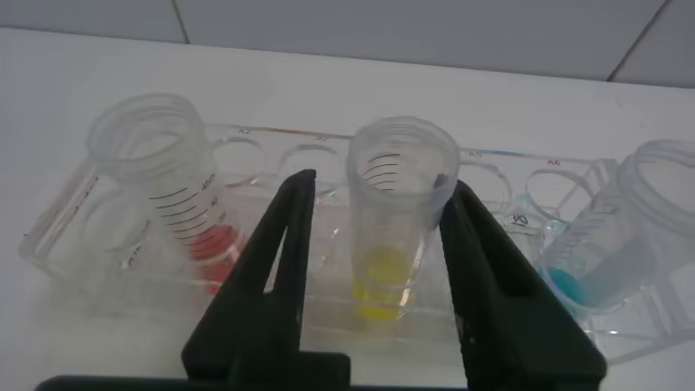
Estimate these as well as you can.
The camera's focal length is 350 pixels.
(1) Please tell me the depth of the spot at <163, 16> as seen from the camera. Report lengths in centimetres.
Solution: 32.3
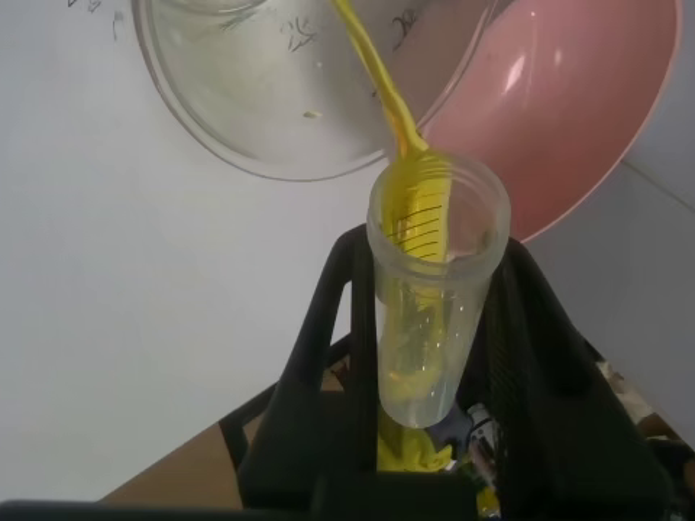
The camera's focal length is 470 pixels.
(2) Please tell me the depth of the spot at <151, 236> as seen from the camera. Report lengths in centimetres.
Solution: 24.5
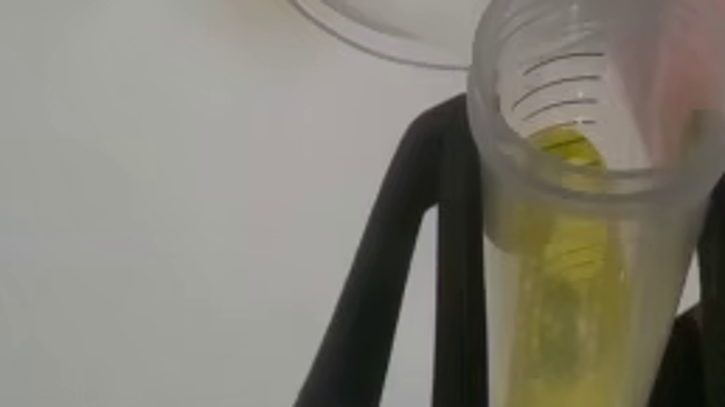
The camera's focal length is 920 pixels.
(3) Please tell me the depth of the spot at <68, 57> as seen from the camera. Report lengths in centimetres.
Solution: 22.7
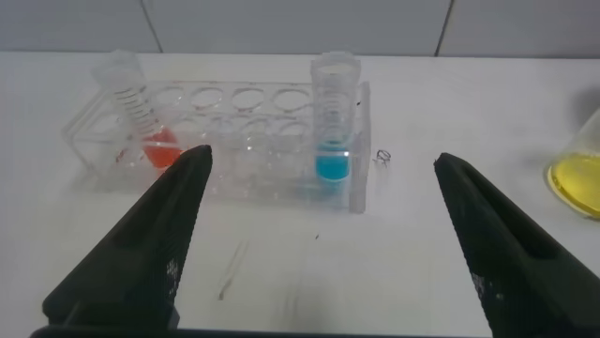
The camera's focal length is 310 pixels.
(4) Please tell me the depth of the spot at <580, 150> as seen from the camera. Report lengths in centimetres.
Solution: 28.1
